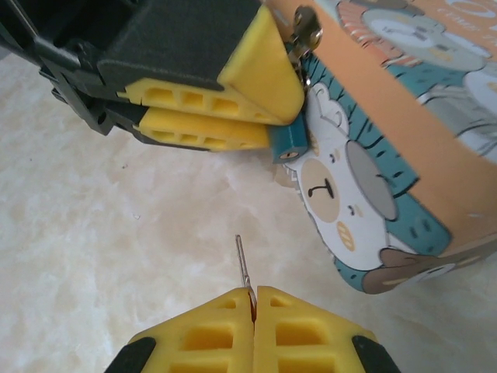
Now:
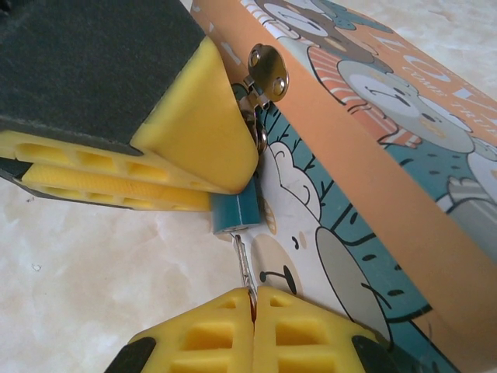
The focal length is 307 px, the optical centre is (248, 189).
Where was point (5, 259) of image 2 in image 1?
[113, 211]
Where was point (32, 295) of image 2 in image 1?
[136, 236]
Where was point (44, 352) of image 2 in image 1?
[151, 276]
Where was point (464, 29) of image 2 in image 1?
out of view
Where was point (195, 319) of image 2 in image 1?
on the gripper
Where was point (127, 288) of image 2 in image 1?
[209, 228]
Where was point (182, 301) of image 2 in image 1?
[255, 236]
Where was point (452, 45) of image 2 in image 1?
out of view
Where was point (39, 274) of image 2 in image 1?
[139, 221]
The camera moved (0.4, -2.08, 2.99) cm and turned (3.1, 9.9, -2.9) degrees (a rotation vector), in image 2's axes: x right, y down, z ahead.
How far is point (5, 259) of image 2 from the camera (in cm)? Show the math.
Same point in image 1: (113, 211)
Lens distortion: small
Without the rotation = (113, 211) rotated by (-3.1, -9.9, 2.9) degrees = (41, 222)
Parallax in y = 222 − 259 = -37 px
Pixels from centre = 222 − 189 = 33 px
Depth = (focal length × move down − pixels from centre × move ahead) ÷ parallax = (307 × (-2.08) − 33 × 2.99) ÷ (-37) = (-638.56 − 98.67) ÷ (-37) = -737.23 ÷ (-37) = 19.9 cm
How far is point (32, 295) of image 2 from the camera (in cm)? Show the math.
Same point in image 1: (136, 236)
Lens distortion: small
Without the rotation = (136, 236) rotated by (-3.1, -9.9, 2.9) degrees = (67, 250)
Parallax in y = 250 − 295 = -45 px
Pixels from centre = 250 − 189 = 61 px
Depth = (focal length × move down − pixels from centre × move ahead) ÷ parallax = (307 × (-2.08) − 61 × 2.99) ÷ (-45) = (-638.56 − 182.39) ÷ (-45) = -820.95 ÷ (-45) = 18.2 cm
